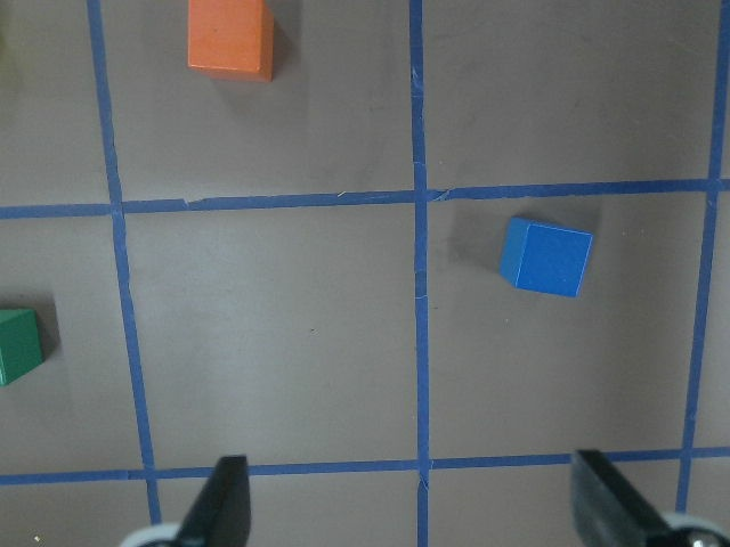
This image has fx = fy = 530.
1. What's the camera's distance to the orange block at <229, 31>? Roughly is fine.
~36 cm
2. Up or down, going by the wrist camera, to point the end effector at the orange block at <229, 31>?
up
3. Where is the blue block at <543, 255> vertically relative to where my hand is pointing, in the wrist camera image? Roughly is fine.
up by 5 cm
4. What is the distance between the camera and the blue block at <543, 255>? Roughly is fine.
~39 cm
